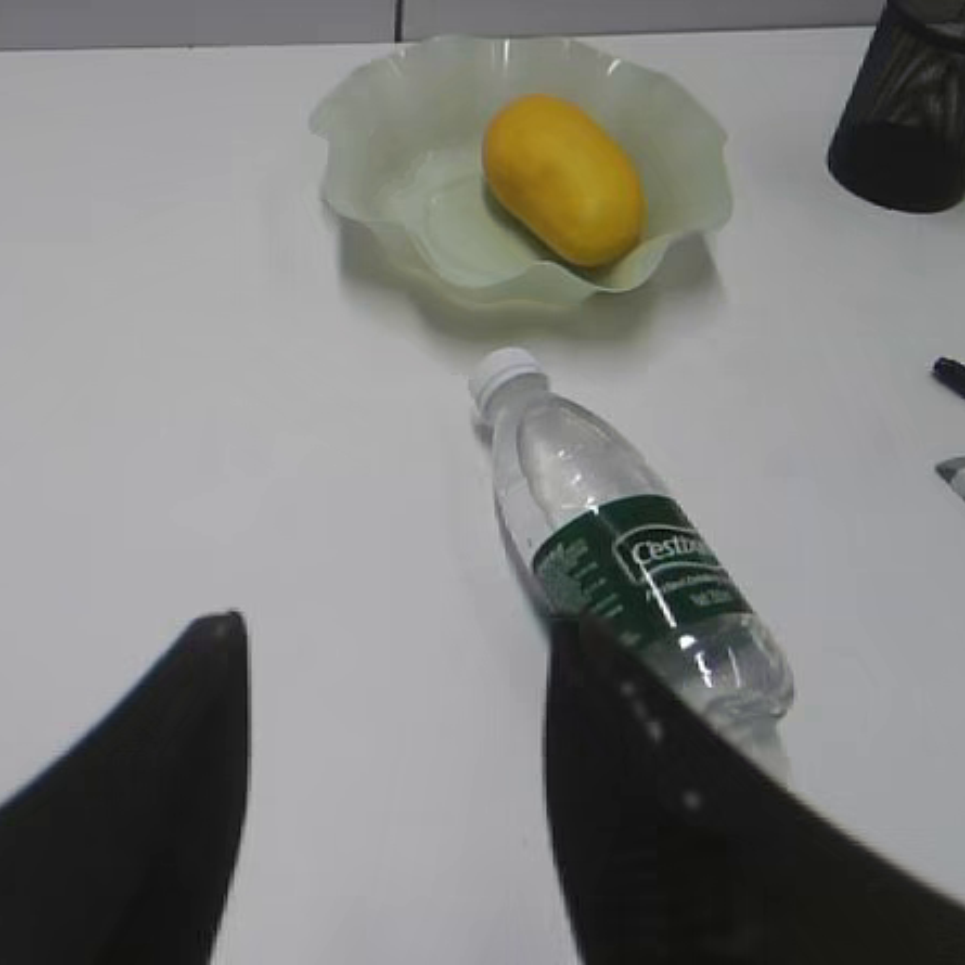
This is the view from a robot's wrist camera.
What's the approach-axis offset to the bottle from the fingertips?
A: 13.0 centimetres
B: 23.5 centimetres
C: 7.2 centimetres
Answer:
B
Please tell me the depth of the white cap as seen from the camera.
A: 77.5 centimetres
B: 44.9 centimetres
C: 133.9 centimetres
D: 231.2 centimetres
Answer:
B
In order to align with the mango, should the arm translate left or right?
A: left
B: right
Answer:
B
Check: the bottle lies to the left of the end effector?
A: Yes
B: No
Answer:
B
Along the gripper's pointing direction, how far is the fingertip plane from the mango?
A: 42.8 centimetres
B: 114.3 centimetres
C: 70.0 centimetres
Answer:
A
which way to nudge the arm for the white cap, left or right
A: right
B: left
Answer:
A
